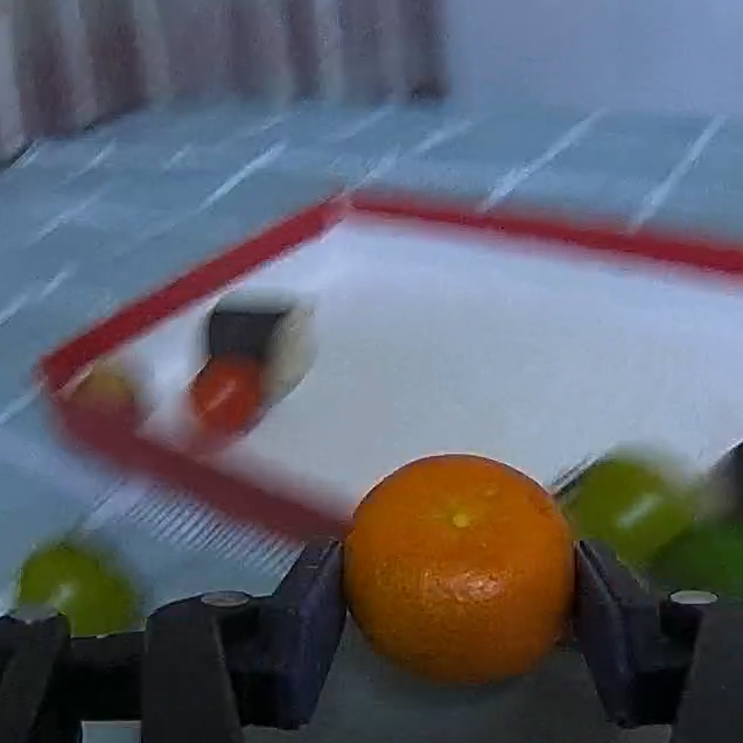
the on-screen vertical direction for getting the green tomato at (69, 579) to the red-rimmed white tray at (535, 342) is up
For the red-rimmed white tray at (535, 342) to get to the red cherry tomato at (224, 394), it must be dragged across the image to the left.
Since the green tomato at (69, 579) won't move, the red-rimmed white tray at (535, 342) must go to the left in the image to meet it.
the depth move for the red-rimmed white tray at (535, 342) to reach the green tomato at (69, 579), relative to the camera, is closer
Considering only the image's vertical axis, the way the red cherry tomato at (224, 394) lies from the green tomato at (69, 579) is up.
